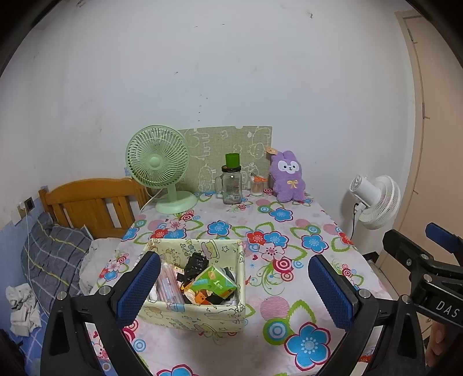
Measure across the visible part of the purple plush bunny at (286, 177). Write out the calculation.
Physical span ≈ 12.4 cm
Edges: (272, 180), (302, 174)
Span in pixels = √((302 - 272)² + (180 - 174)²) = 31 px
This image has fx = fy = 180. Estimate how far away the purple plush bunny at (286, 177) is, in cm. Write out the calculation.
Distance = focal length × physical span / span in pixels = 180 × 12.4 / 31 = 72.0 cm
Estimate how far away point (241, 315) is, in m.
0.215
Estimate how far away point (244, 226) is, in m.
0.545
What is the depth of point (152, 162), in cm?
49.2
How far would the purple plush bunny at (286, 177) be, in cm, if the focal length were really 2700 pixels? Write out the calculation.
Distance = focal length × physical span / span in pixels = 2700 × 12.4 / 31 = 1080.0 cm
